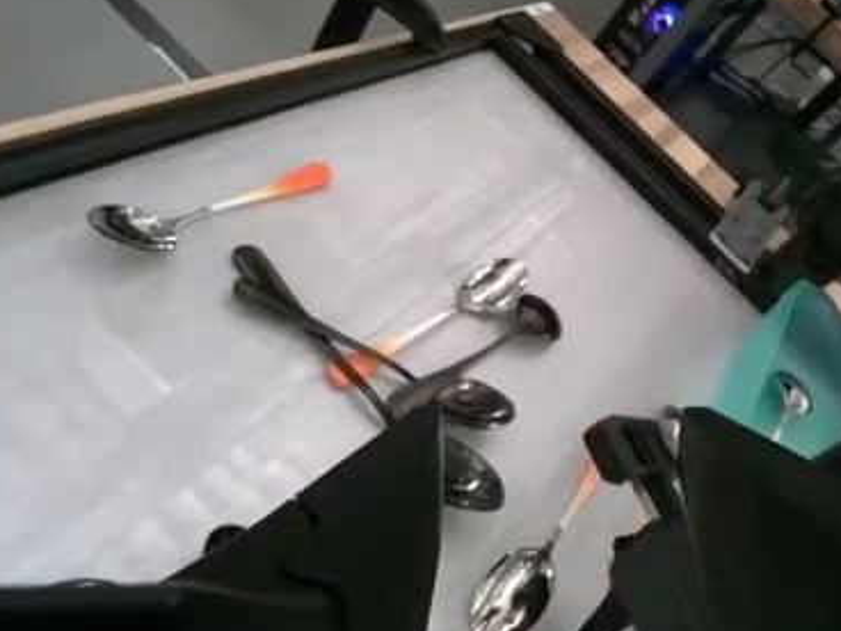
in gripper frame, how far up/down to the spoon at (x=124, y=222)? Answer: The gripper should go 2.9 cm down.
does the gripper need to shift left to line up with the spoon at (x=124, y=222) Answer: yes
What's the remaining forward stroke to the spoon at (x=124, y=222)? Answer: That'd be 26.6 cm.
